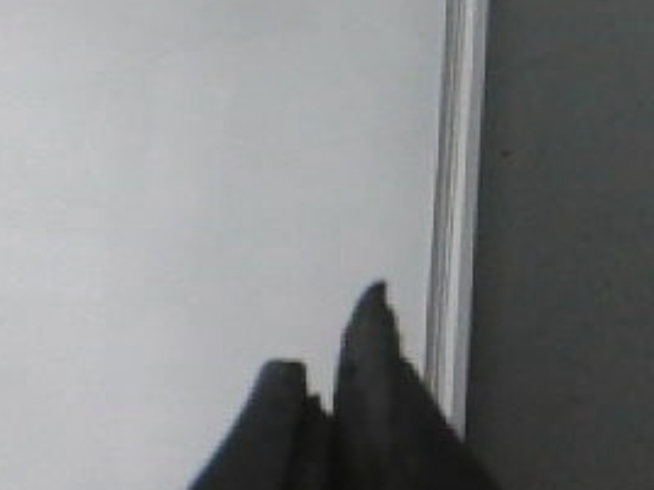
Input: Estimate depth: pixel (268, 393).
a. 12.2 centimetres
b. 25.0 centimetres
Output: a
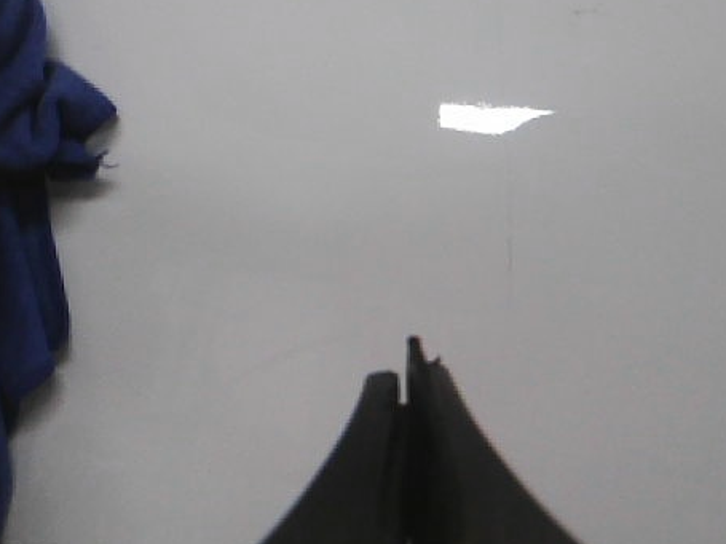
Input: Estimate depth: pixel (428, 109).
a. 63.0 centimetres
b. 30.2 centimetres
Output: b
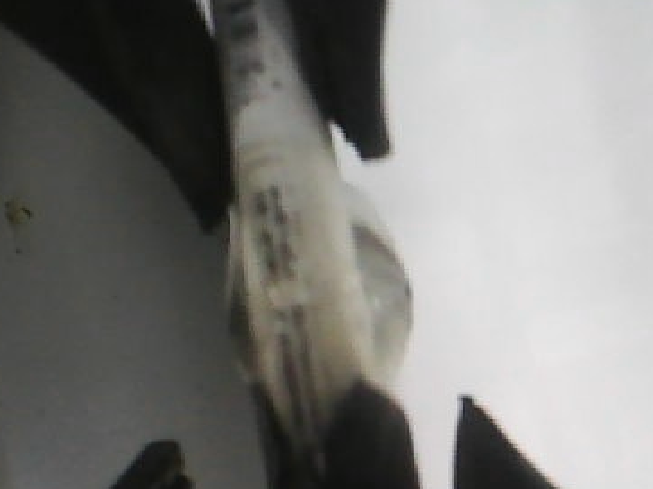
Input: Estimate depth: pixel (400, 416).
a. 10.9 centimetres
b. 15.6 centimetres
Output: a
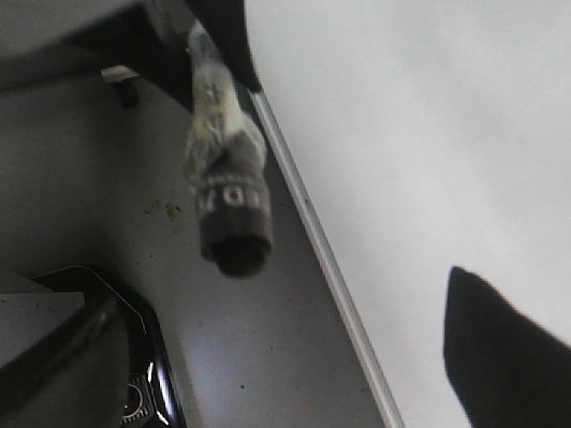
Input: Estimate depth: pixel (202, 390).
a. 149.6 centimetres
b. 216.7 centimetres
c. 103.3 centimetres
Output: c
